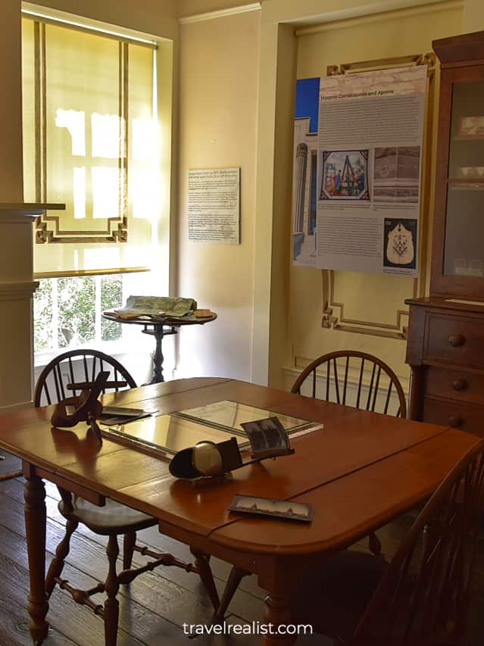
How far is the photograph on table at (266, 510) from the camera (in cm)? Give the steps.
Edge pixels: (230, 503), (312, 514)
Real size ≈ 18.2 cm
Apparent size = sqrt((312 - 230)^2 + (514 - 503)^2) = 83 px
Focal length ≈ 740 px
Distance = focal length * real size / apparent size = 740 * 18.2 / 83 = 162.3 cm
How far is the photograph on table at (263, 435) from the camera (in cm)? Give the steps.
Edge pixels: (261, 419), (273, 457)
Real size ≈ 10.7 cm
Apparent size = sqrt((273 - 261)^2 + (457 - 419)^2) = 40 px
Distance = focal length * real size / apparent size = 740 * 10.7 / 40 = 197.9 cm
